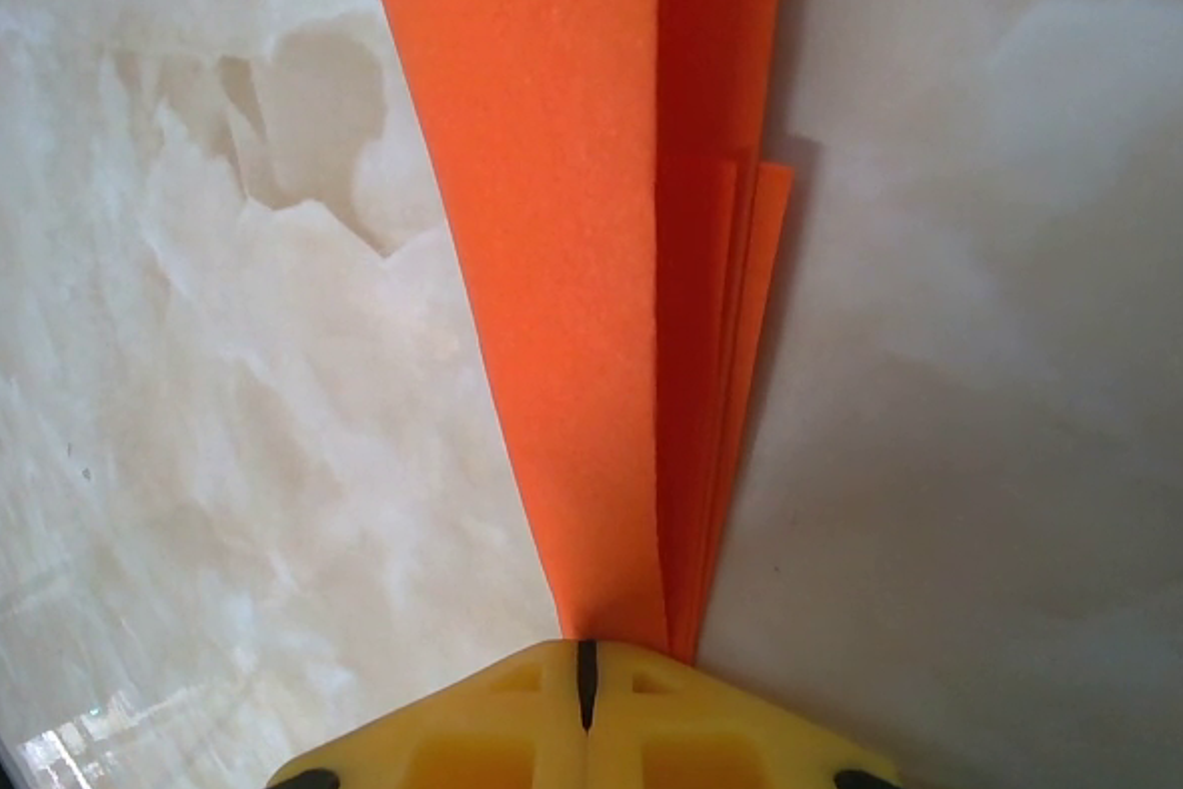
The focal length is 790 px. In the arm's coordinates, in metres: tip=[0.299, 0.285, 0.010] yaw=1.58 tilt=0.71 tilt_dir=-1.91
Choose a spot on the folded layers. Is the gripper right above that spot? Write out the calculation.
Folded layers: at (587, 259)
Going straight down, the gripper lands at: (605, 674)
Gap right in the picture ≈ 0.002 m
Gap up in the picture ≈ 0.050 m
Picture right, in the arm's axes = (cos(yaw), sin(yaw)) = (cos(1.58), sin(1.58)) = (-0.009, 1.000)
Picture up, in the arm's axes = (-sin(yaw), cos(yaw)) = (-1.000, -0.009)
Move = gap right × picture right + gap up × picture up = 0.002 × (-0.009, 1.000) + 0.050 × (-1.000, -0.009) = (-0.050, 0.002) m
Target = tip + move = (0.299, 0.285) + (-0.050, 0.002) = (0.249, 0.287) m
Length of the move = √((-0.050)² + 0.002²) = 0.050 m
Lined up (within 0.02 m)? 0.050 ≥ 0.02, so no
